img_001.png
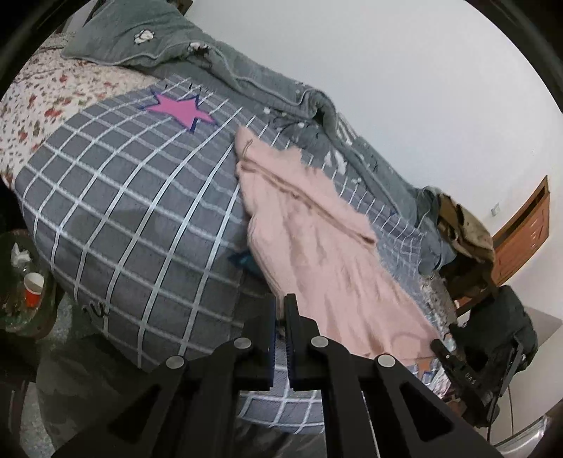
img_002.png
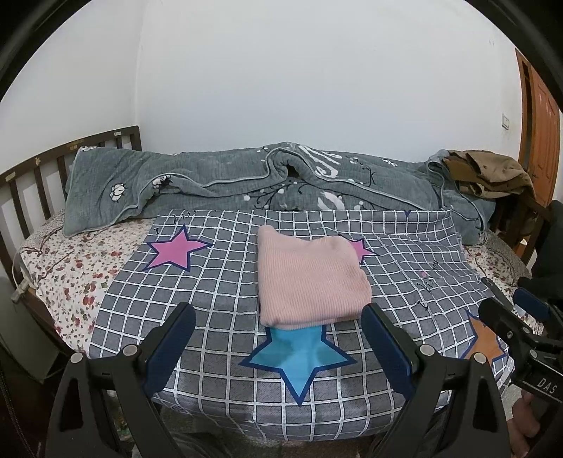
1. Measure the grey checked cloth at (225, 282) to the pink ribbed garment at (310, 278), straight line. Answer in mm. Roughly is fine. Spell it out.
One hundred seventy-one millimetres
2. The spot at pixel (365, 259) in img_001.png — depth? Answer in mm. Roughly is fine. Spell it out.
Four hundred two millimetres
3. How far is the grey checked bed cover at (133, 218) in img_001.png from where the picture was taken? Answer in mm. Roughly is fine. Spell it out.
One hundred eighty-eight millimetres
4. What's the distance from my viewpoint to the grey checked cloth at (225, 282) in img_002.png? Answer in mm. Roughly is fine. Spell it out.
Four hundred twenty-two millimetres
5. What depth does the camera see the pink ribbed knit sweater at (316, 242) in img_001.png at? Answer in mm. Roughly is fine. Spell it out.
Three hundred sixteen millimetres
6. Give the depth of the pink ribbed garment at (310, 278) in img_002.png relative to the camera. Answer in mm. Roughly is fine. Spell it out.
Three hundred sixty-seven millimetres
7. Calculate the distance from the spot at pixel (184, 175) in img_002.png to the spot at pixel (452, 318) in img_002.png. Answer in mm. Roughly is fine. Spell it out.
Eight hundred twenty-one millimetres
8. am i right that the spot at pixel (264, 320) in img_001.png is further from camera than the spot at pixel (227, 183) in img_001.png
No
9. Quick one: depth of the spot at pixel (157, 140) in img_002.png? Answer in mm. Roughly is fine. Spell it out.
Nine hundred eighty-six millimetres
